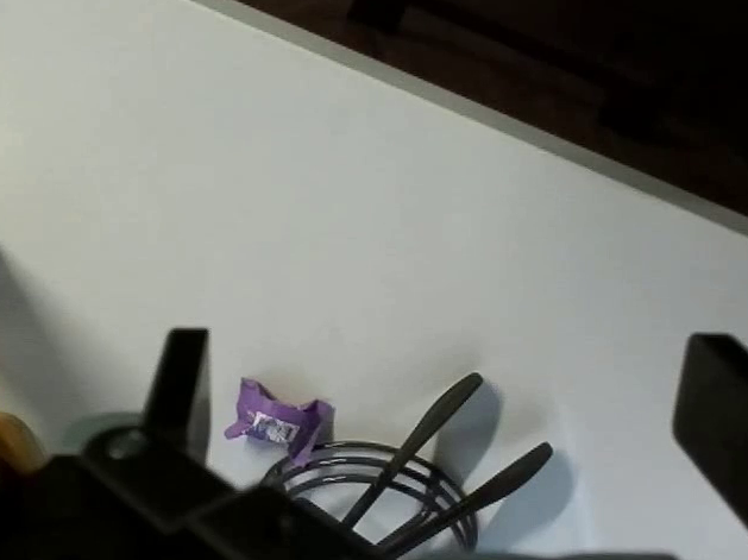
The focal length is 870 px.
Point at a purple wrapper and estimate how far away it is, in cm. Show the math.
Pixel: (278, 422)
Edge pixels: (236, 408), (318, 435)
Apparent span = √((318 − 236)² + (435 − 408)²) = 86 px
True span ≈ 6.0 cm
Depth = focal length × true span ÷ apparent span = 870 × 6.0 ÷ 86 = 60.7 cm
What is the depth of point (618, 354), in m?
0.545
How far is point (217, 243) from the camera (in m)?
0.552
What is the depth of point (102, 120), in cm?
52.4
